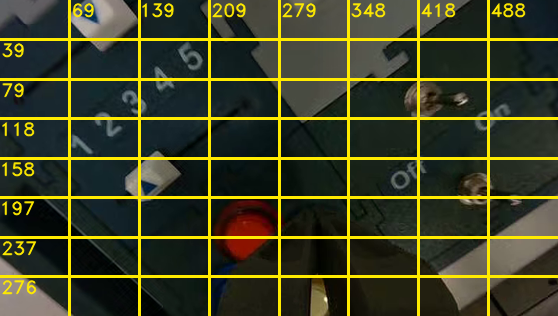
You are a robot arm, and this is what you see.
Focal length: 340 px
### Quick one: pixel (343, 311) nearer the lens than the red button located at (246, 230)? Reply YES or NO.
YES

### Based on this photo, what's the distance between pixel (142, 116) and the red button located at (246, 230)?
~6.7 centimeters

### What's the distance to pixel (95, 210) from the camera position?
~15.5 centimeters

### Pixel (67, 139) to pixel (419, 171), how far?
~15.8 centimeters

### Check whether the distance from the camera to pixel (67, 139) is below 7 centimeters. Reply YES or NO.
NO

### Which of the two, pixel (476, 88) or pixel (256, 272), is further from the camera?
pixel (476, 88)

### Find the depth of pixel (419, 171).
~15.9 centimeters

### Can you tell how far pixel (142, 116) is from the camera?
~14.4 centimeters

